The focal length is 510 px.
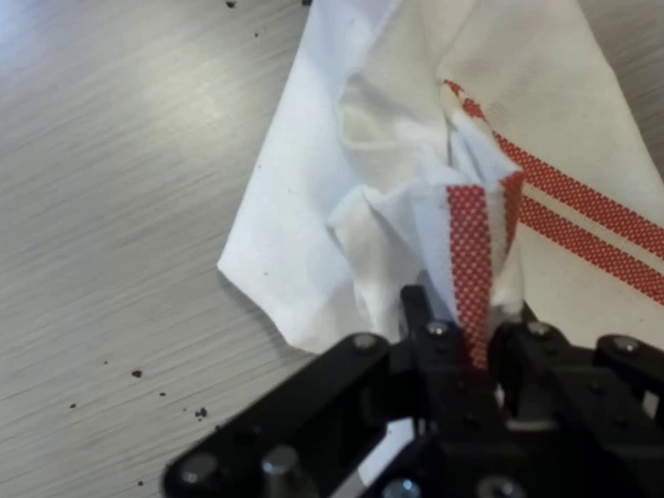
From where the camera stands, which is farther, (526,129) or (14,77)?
(14,77)

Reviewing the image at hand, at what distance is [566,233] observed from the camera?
0.18 metres

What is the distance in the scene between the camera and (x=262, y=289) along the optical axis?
216 millimetres

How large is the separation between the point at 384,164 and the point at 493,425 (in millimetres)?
91

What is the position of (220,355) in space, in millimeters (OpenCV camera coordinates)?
(-50, 48, 234)

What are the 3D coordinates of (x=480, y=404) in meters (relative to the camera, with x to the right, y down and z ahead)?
(0.027, 0.029, 0.092)

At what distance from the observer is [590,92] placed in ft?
0.57

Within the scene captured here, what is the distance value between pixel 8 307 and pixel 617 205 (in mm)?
262

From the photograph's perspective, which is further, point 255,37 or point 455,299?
point 255,37

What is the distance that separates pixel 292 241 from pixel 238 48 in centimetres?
8.3

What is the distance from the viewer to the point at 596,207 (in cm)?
17.8

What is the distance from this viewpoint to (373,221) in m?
0.16

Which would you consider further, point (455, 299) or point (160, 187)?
point (160, 187)

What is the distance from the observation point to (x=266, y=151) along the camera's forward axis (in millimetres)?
208

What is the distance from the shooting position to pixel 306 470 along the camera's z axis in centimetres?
9.1

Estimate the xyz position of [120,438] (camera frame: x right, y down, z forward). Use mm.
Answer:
(-99, 89, 245)

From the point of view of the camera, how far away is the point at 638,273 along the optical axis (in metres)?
0.18

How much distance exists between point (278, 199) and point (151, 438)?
0.13m

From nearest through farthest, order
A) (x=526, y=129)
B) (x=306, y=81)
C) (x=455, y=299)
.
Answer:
(x=455, y=299)
(x=526, y=129)
(x=306, y=81)

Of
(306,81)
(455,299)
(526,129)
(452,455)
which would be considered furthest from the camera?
(306,81)

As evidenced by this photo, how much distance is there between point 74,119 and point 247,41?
8.3 centimetres

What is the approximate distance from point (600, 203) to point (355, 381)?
125mm

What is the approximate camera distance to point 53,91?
0.739ft
